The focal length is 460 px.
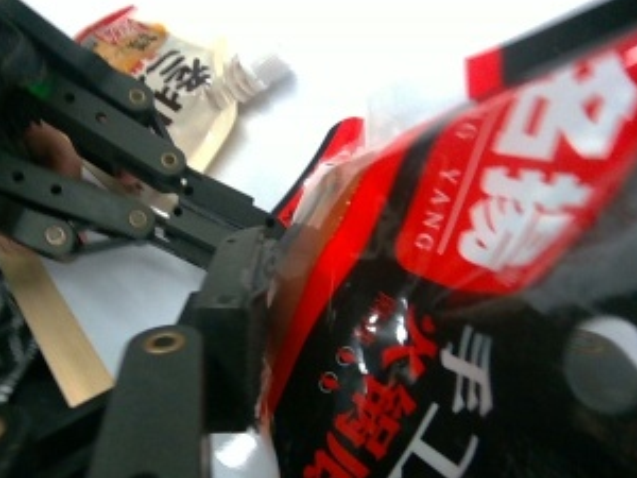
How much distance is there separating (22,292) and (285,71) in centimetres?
16.0

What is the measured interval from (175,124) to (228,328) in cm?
15.3

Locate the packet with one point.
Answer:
(534,154)

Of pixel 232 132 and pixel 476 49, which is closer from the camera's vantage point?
pixel 476 49

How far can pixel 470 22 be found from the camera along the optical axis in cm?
17.9

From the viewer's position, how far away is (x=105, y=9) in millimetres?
295

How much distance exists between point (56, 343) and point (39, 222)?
8.9cm

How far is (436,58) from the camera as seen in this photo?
0.586ft

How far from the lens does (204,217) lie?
14.3cm

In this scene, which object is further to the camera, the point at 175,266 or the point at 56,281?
the point at 56,281

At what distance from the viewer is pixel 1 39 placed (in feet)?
0.415

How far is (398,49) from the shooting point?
18.8 centimetres

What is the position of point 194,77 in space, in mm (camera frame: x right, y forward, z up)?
(-57, 211, 75)

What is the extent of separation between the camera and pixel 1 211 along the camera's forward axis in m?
0.123

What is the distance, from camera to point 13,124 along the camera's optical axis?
5.38 inches

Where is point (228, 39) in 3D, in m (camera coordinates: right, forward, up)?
(-0.046, 0.234, 0.102)

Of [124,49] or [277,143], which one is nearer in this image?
[277,143]

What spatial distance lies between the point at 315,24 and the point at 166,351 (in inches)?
7.41
